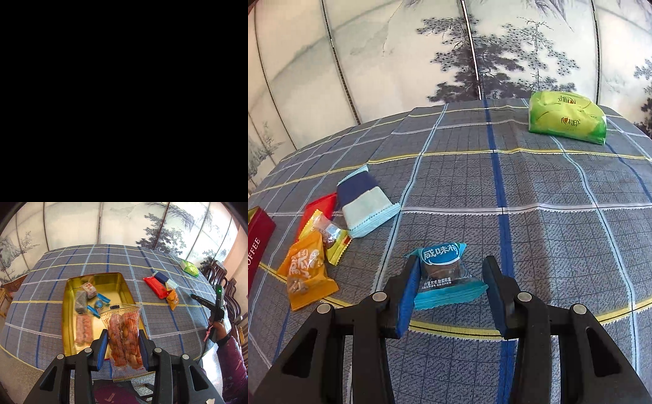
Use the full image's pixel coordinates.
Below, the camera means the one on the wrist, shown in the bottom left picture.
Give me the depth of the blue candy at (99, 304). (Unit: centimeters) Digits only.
24.4
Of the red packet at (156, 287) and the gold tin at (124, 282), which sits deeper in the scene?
red packet
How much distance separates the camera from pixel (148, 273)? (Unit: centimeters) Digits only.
40.4
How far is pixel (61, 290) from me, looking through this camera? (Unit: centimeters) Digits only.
28.0
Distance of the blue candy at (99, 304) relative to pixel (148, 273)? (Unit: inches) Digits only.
11.1
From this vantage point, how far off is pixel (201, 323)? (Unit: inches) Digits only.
11.6
